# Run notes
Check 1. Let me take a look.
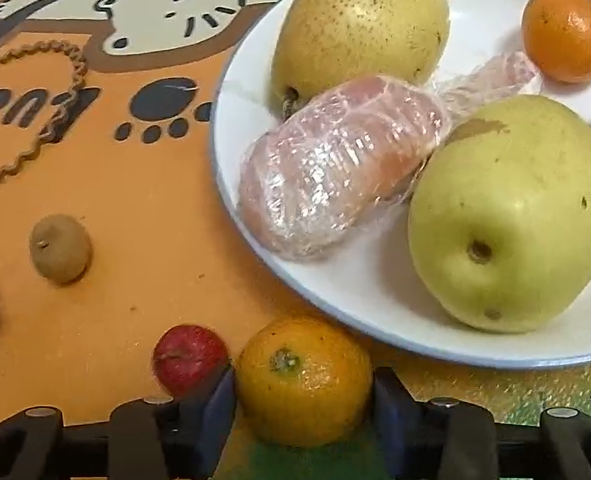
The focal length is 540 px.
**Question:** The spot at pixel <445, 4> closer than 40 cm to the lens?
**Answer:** Yes.

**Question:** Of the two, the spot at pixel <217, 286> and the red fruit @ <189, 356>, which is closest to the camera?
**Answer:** The closer one is the red fruit @ <189, 356>.

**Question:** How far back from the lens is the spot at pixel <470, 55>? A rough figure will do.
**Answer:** 23 cm.

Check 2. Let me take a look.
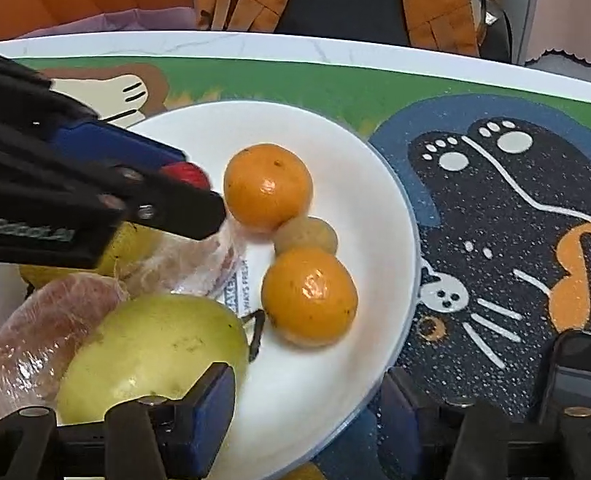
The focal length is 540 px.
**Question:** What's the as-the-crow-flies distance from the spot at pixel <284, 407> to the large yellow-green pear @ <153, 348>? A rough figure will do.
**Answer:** That's roughly 6 cm.

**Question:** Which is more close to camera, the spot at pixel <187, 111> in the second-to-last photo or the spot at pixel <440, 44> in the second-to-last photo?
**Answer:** The spot at pixel <440, 44> in the second-to-last photo is the nearer one.

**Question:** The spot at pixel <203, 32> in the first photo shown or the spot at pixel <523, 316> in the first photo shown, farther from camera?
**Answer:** The spot at pixel <203, 32> in the first photo shown, I'd say.

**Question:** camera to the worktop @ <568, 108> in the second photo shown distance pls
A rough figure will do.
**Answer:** Around 29 cm.

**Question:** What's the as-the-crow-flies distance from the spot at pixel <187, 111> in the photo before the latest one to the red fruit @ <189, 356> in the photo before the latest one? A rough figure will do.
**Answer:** I'd say 14 cm.

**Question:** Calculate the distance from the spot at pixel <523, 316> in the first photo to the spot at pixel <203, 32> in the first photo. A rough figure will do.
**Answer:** It's about 24 cm.

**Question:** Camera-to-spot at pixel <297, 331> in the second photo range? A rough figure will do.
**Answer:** 21 cm or so.

